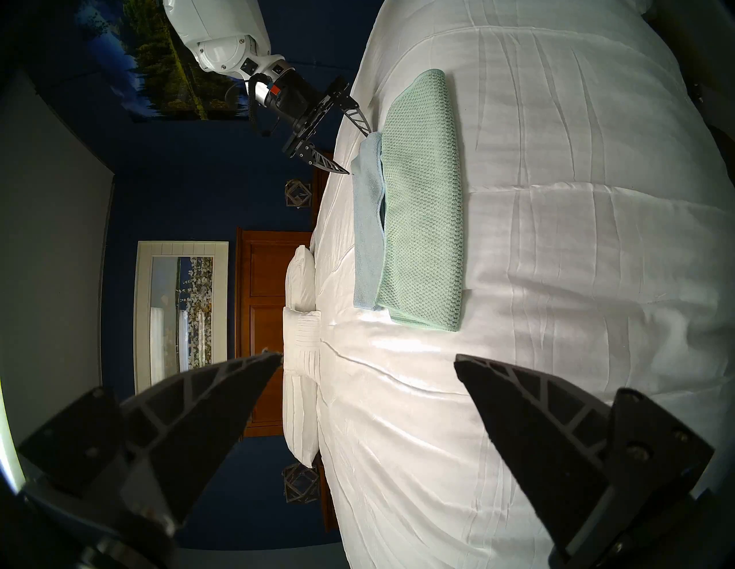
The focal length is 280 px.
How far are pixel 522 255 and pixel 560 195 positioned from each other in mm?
68

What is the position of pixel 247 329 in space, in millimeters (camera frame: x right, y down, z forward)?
(-842, 327, 1936)

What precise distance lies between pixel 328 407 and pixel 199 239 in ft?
5.404

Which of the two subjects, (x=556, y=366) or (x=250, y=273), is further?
(x=250, y=273)

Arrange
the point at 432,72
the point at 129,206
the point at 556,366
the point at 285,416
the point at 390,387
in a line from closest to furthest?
the point at 556,366
the point at 432,72
the point at 390,387
the point at 285,416
the point at 129,206

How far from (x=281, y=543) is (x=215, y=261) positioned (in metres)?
2.355

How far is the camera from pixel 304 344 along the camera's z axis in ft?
4.159

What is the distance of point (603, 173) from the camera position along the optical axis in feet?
0.747

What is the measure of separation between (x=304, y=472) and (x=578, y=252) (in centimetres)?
242.0

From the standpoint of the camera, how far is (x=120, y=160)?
1597mm

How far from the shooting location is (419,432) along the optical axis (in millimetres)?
302

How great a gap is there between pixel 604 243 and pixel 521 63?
0.682 feet

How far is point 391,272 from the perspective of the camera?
0.358 meters

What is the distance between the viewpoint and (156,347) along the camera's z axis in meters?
1.801

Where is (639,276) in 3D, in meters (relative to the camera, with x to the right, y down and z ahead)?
(0.252, -0.006, 0.216)

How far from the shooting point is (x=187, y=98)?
118.4 centimetres

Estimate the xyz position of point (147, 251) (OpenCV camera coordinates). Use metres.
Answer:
(-1.565, -0.230, 1.822)

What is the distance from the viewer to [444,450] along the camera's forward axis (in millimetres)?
267

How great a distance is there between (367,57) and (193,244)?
187.1 centimetres

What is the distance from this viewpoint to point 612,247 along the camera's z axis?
22.2 cm

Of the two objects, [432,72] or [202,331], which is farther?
[202,331]

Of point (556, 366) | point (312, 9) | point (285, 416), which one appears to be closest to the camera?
point (556, 366)

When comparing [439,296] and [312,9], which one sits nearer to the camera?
[439,296]
